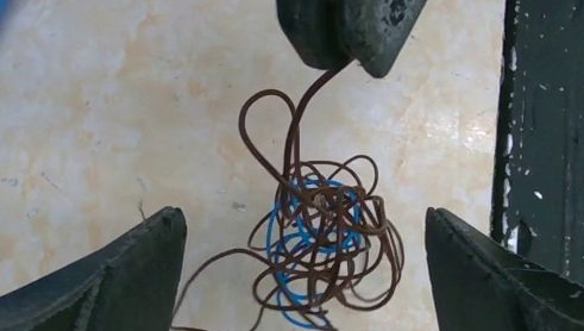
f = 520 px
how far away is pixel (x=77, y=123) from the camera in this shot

0.338 meters.

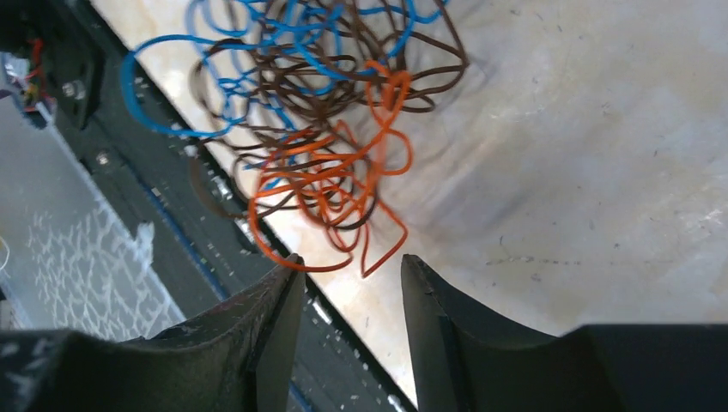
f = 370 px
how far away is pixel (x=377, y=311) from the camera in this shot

0.182 meters.

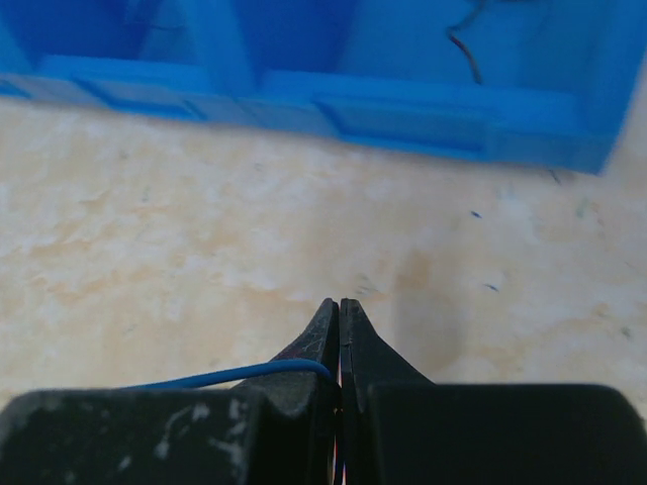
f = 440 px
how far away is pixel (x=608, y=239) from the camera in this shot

0.172 meters.

